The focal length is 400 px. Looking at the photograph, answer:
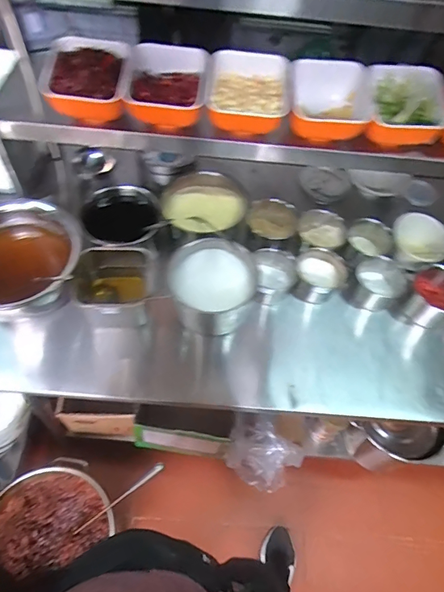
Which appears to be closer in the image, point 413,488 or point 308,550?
point 308,550

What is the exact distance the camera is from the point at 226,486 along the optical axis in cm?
147.1

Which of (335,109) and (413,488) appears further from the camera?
(413,488)

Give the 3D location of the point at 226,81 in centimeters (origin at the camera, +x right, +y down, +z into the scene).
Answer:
(1.0, -44.3, 83.5)

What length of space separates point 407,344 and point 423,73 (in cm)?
61.7

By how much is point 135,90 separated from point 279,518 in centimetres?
139.3

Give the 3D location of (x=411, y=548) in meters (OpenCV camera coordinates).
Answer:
(0.674, 0.896, 1.435)

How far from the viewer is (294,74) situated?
0.85 meters

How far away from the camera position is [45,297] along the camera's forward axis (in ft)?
2.78

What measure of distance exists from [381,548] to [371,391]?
92.5 centimetres

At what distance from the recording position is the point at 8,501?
1.16 meters

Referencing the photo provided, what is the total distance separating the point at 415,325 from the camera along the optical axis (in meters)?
1.02

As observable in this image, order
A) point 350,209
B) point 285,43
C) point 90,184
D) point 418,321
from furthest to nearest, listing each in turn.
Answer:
point 285,43 → point 350,209 → point 90,184 → point 418,321

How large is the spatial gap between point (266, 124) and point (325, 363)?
1.778 ft

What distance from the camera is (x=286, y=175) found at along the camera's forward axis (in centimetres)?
125.9

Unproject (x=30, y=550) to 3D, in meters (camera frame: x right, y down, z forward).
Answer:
(-0.530, 0.705, 1.123)

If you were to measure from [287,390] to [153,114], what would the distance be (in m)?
0.65

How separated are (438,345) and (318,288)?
37.6 centimetres

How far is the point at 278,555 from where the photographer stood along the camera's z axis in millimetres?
1271

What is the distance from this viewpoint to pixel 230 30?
2.17m

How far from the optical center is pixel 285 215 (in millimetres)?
1083

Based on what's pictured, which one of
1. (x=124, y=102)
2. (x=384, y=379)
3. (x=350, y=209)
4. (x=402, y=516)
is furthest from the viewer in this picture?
(x=402, y=516)
